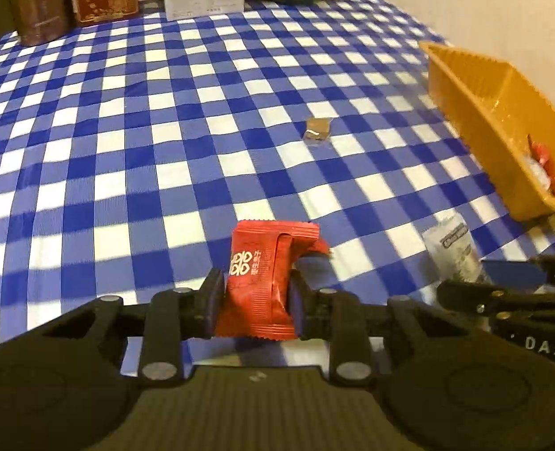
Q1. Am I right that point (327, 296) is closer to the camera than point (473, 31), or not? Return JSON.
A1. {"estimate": true}

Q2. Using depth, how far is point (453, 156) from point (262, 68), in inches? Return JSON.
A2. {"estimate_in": 9.9}

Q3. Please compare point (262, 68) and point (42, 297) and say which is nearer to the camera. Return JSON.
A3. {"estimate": "point (42, 297)"}

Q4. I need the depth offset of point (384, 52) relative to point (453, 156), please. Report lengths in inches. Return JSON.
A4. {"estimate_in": 4.9}

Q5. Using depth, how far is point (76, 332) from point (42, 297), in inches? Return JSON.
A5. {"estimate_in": 6.2}

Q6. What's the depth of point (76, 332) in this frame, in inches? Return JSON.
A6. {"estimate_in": 2.9}

